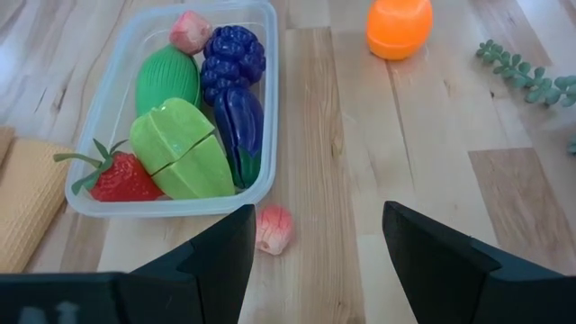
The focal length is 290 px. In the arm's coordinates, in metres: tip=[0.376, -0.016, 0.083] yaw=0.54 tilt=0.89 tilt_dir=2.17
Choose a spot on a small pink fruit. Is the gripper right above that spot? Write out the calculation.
Small pink fruit: at (274, 217)
Spot straight below the gripper: (318, 266)
Error right in the image ≈ -0.025 m
Error up in the image ≈ 0.024 m
Image right, in the arm's axes = (cos(yaw), sin(yaw)) = (cos(0.54), sin(0.54)) = (0.858, 0.514)
Image up, in the arm's axes = (-sin(yaw), cos(yaw)) = (-0.514, 0.858)
Move = error right × image right + error up × image up = -0.025 × (0.858, 0.514) + 0.024 × (-0.514, 0.858) = (-0.034, 0.008) m
New position = tip + move = (0.376, -0.016) + (-0.034, 0.008) = (0.342, -0.008) m
Distance to move = √((-0.034)² + 0.008²) = 0.035 m
Lined up (within 0.02 m)? 0.035 ≥ 0.02, so no
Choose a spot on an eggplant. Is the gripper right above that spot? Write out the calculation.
Eggplant: at (238, 113)
Spot straight below the gripper: (318, 266)
Error right in the image ≈ -0.049 m
Error up in the image ≈ 0.093 m
Image right, in the arm's axes = (cos(yaw), sin(yaw)) = (cos(0.54), sin(0.54)) = (0.858, 0.514)
Image up, in the arm's axes = (-sin(yaw), cos(yaw)) = (-0.514, 0.858)
Move = error right × image right + error up × image up = -0.049 × (0.858, 0.514) + 0.093 × (-0.514, 0.858) = (-0.090, 0.055) m
New position = tip + move = (0.376, -0.016) + (-0.090, 0.055) = (0.286, 0.039) m
Distance to move = √((-0.090)² + 0.055²) = 0.105 m
Lined up (within 0.02 m)? 0.105 ≥ 0.02, so no
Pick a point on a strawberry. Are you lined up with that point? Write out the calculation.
Strawberry: at (121, 183)
Spot straight below the gripper: (318, 266)
Error right in the image ≈ -0.108 m
Error up in the image ≈ 0.034 m
Image right, in the arm's axes = (cos(yaw), sin(yaw)) = (cos(0.54), sin(0.54)) = (0.858, 0.514)
Image up, in the arm's axes = (-sin(yaw), cos(yaw)) = (-0.514, 0.858)
Move = error right × image right + error up × image up = -0.108 × (0.858, 0.514) + 0.034 × (-0.514, 0.858) = (-0.110, -0.026) m
New position = tip + move = (0.376, -0.016) + (-0.110, -0.026) = (0.266, -0.042) m
Distance to move = √((-0.110)² + (-0.026)²) = 0.113 m
Lined up (within 0.02 m)? 0.113 ≥ 0.02, so no
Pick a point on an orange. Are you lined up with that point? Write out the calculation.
Orange: at (400, 18)
Spot straight below the gripper: (318, 266)
Error right in the image ≈ 0.072 m
Error up in the image ≈ 0.168 m
Image right, in the arm's axes = (cos(yaw), sin(yaw)) = (cos(0.54), sin(0.54)) = (0.858, 0.514)
Image up, in the arm's axes = (-sin(yaw), cos(yaw)) = (-0.514, 0.858)
Move = error right × image right + error up × image up = 0.072 × (0.858, 0.514) + 0.168 × (-0.514, 0.858) = (-0.025, 0.181) m
New position = tip + move = (0.376, -0.016) + (-0.025, 0.181) = (0.351, 0.165) m
Distance to move = √((-0.025)² + 0.181²) = 0.183 m
Lined up (within 0.02 m)? 0.183 ≥ 0.02, so no
